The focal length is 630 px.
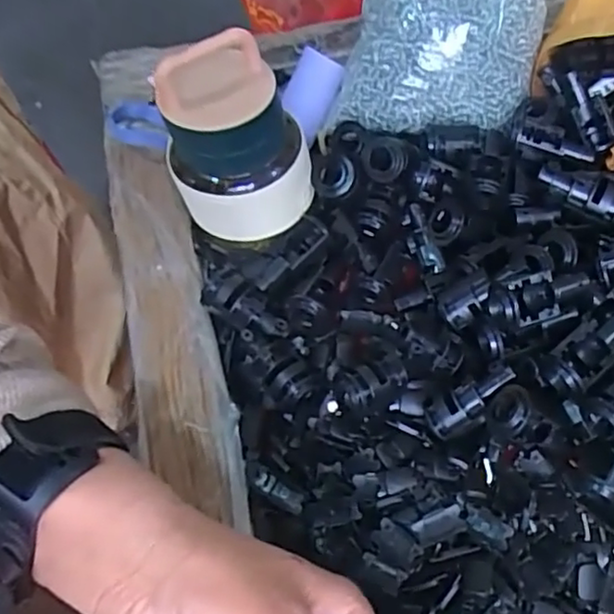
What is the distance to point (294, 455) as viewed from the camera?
1.099 ft

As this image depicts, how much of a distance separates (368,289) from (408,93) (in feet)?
0.413

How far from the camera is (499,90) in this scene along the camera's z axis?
37.8cm

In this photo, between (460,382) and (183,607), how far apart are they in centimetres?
16.2

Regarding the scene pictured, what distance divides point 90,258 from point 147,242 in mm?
556

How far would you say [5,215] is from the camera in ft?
2.679

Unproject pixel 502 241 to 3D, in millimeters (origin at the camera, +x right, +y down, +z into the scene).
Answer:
(111, -38, 336)

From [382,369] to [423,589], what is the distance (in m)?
0.108

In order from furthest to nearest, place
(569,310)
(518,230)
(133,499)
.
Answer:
(518,230) > (569,310) > (133,499)

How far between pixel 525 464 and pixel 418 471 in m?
0.058

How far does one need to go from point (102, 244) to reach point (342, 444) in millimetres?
682

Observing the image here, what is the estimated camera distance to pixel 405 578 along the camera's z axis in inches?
11.33

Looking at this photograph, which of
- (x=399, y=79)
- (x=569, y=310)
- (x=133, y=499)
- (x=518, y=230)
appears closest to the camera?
(x=133, y=499)

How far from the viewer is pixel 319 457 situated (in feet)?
1.080

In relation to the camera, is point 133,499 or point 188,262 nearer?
point 133,499

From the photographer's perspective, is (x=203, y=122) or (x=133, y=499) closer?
(x=133, y=499)

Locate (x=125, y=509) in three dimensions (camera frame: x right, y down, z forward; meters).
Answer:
(-0.064, 0.075, 0.255)

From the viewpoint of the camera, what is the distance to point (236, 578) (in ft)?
0.755

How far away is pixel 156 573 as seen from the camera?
0.783 ft

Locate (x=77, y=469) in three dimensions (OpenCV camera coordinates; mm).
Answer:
(-84, 62, 268)

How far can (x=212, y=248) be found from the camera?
405 millimetres

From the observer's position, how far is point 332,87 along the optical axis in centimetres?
42.3
